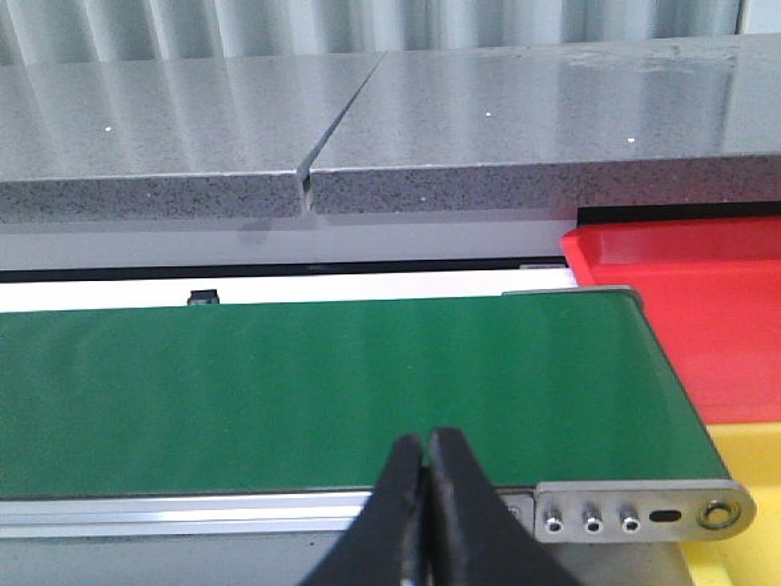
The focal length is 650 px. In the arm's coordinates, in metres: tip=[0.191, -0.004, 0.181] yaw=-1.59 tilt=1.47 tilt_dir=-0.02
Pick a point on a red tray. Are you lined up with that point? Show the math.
Red tray: pixel (745, 313)
Where the gripper would land, going straight down: below the image
Gap right in the image ≈ 0.225 m
Gap up in the image ≈ 0.338 m
Image right, in the arm's axes = (cos(yaw), sin(yaw)) = (cos(-1.59), sin(-1.59)) = (-0.019, -1.000)
Image up, in the arm's axes = (-sin(yaw), cos(yaw)) = (1.000, -0.019)
Move = gap right × image right + gap up × image up = 0.225 × (-0.019, -1.000) + 0.338 × (1.000, -0.019) = (0.334, -0.231) m
New position = tip + move = (0.191, -0.004) + (0.334, -0.231) = (0.525, -0.235) m
Length of the move = √(0.334² + (-0.231)²) = 0.406 m
Lined up (within 0.02 m)? 0.406 ≥ 0.02, so no
